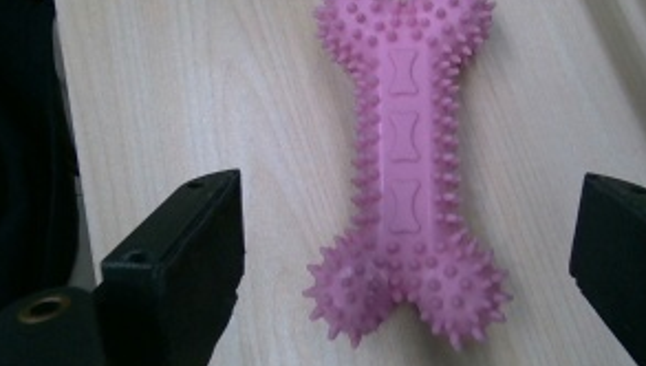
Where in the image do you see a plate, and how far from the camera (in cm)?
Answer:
There isn't a plate in this view.
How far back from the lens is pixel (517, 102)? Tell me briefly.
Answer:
16.2 cm, roughly.
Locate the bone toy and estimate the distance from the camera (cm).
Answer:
(402, 162), 13.9 cm
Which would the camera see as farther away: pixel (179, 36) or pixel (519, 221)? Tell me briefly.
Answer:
Looks like pixel (179, 36).
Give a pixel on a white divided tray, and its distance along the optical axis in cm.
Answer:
This image doesn't seem to have a white divided tray in it.
